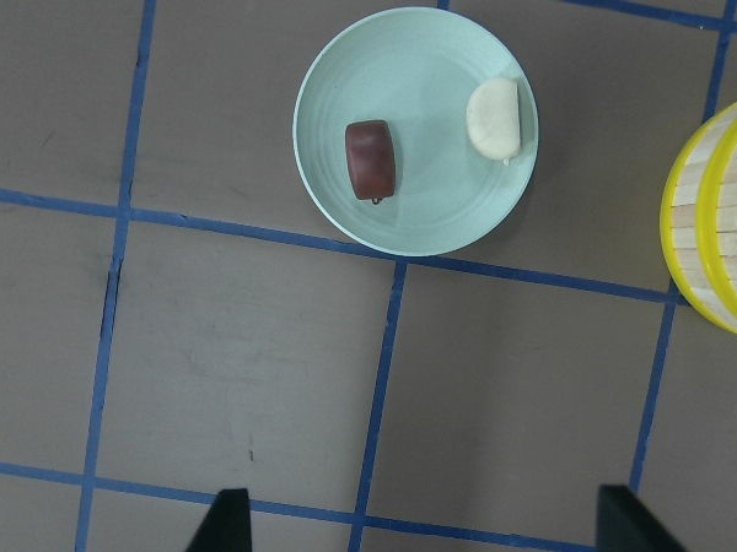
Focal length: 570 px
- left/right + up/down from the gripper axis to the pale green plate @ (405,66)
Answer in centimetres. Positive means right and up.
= (1, 22)
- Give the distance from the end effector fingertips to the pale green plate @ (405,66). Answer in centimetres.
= 41
